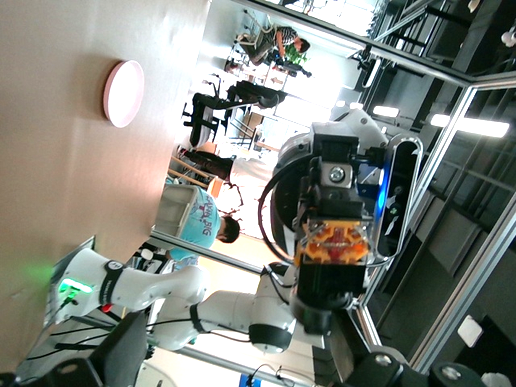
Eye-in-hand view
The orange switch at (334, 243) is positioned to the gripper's right.
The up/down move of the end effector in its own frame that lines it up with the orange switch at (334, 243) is 4.5cm up.
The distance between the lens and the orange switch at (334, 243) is 13.3cm.
